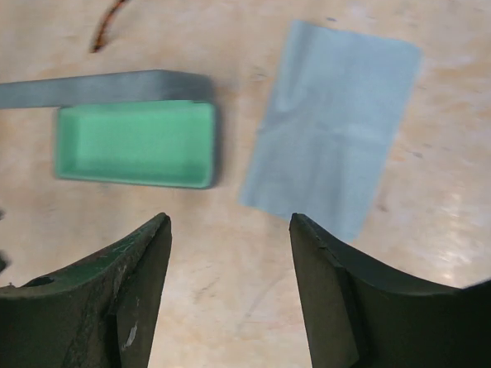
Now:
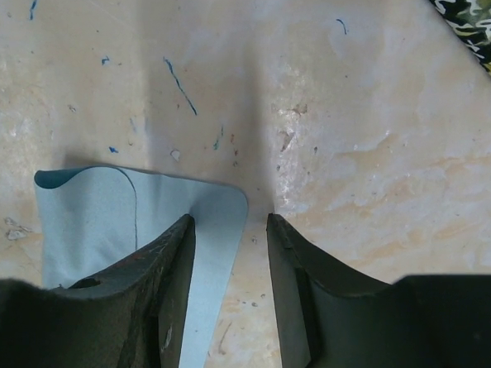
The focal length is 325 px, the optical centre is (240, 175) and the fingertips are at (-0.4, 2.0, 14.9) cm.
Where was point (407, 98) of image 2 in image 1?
out of view
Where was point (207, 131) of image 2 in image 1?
[396, 4]
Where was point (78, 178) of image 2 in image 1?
[307, 37]
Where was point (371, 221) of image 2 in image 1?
out of view
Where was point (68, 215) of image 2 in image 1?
[294, 62]
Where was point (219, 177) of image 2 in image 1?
[402, 37]
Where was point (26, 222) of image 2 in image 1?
[267, 69]
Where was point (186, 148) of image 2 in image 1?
[380, 16]
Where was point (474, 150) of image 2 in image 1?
out of view
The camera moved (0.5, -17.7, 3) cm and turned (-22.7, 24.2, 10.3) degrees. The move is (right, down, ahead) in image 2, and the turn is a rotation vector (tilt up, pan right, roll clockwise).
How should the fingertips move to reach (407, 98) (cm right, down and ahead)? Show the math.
In image 1: out of view, so can't triangulate
Estimated depth ≈ 13.6 cm
Right of the camera = (x - centre x) * depth / focal length = (407 - 240) * 13.6 / 325 = 7.0 cm
Down from the camera = (y - centre y) * depth / focal length = (98 - 175) * 13.6 / 325 = -3.2 cm
From the fingertips = (right, down, depth) - fingertips = (7.0, -3.2, 13.6) - (-0.4, 2.0, 14.9) = (7.4, -5.2, -1.3) cm
If I closed now, would that point be between the fingertips? no
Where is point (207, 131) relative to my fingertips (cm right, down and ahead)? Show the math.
In image 1: (396, 4)
Lens distortion: small
With the camera's turn undone = (396, 4) rotated by (22.7, -24.2, -10.3) degrees = (221, -206)
Parallax in y = -206 - 131 = -337 px
Pixels from centre = -206 - 175 = -381 px
Depth = (focal length * move down - pixels from centre * move ahead) / parallax = (325 * (-17.7) - (-381) * 3) / (-337) = (-5752.5 - (-1143)) / (-337) = -4609.5 / (-337) = 13.7 cm
Right of the camera = (x - centre x) * depth / focal length = (207 - 240) * 13.7 / 325 = -1.4 cm
Down from the camera = (y - centre y) * depth / focal length = (131 - 175) * 13.7 / 325 = -1.9 cm
From the fingertips = (right, down, depth) - fingertips = (-1.4, -1.9, 13.7) - (-0.4, 2.0, 14.9) = (-1.0, -3.9, -1.2) cm
If I closed now, would that point be between the fingertips? no
